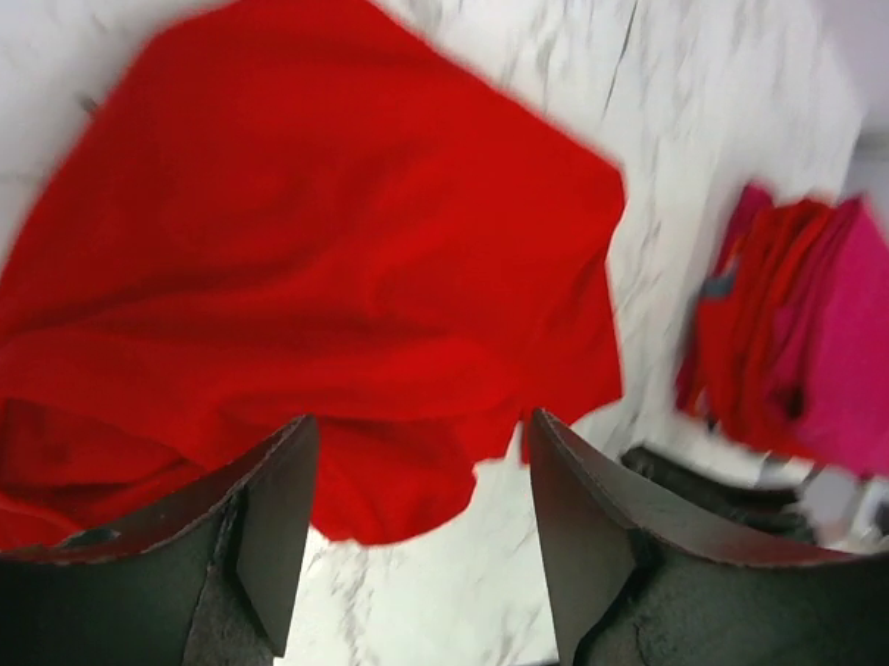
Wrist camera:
Q1. The red cloth at (299, 219) — how far ahead of the fingertips along the approach axis? In cm, please. Digits only.
A1. 11.4

Q2. Need to know: does aligning with the red cloth at (299, 219) require a leftward move of the jaws? Write 1 for yes and 0 for no.
A2. 1

